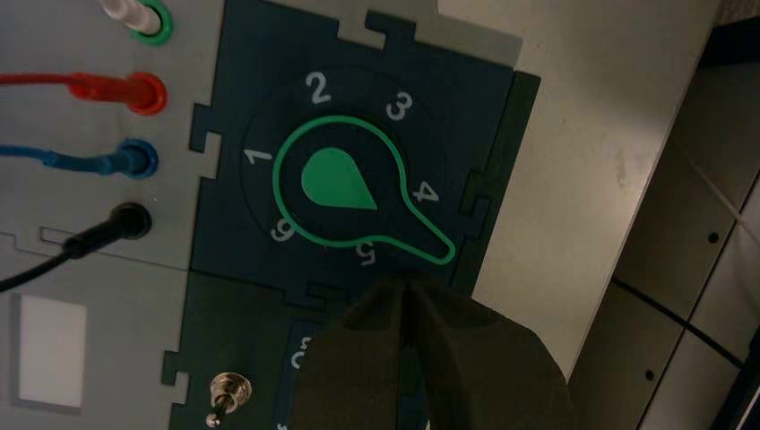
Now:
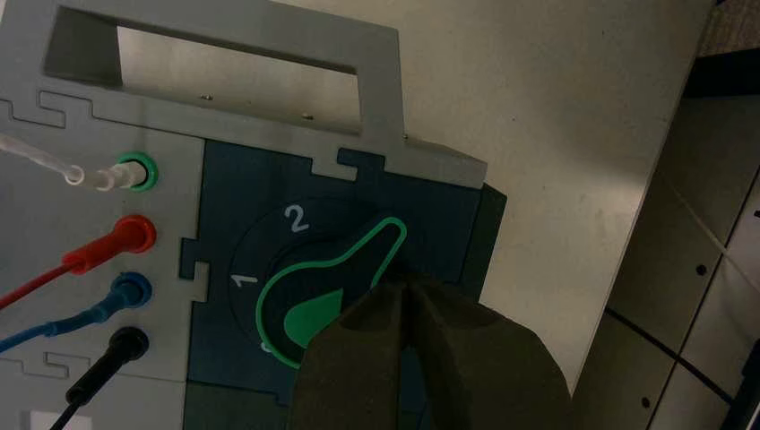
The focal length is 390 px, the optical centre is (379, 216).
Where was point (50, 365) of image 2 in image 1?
[45, 243]
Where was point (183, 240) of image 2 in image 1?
[195, 106]
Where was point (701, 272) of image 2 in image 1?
[713, 240]
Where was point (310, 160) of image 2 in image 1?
[336, 22]
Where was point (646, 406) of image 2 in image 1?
[650, 379]
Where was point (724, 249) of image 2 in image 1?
[738, 215]
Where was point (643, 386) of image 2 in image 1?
[647, 357]
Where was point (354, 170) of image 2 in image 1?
[382, 37]
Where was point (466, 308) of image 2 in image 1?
on the gripper
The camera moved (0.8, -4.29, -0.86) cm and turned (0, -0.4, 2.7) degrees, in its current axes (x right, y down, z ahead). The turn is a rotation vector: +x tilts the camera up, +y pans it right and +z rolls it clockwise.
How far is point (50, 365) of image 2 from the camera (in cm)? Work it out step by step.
In image 1: (45, 243)
Lens distortion: small
With the camera's turn undone = (45, 243) rotated by (0, 0.4, -2.7) degrees = (51, 258)
Disparity in y = 258 - 365 = -107 px
Pixels from centre = 258 - 216 = 42 px
Depth = (focal length * move down - pixels from centre * move ahead) / disparity = (390 * (-4.29) - 42 * (-0.86)) / (-107) = (-1673.1 - (-36.12)) / (-107) = -1636.98 / (-107) = 15.3 cm
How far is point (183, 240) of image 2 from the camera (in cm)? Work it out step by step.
In image 1: (195, 106)
Lens distortion: small
With the camera's turn undone = (195, 106) rotated by (0, 0.4, -2.7) degrees = (193, 115)
Disparity in y = 115 - 240 = -125 px
Pixels from centre = 115 - 216 = -101 px
Depth = (focal length * move down - pixels from centre * move ahead) / disparity = (390 * (-4.29) - (-101) * (-0.86)) / (-125) = (-1673.1 - 86.86) / (-125) = -1759.96 / (-125) = 14.1 cm
